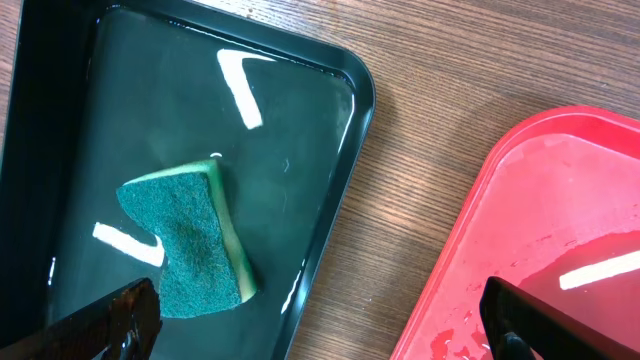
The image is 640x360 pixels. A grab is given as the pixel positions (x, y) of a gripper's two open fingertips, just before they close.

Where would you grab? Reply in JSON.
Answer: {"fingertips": [[138, 229], [251, 212]]}

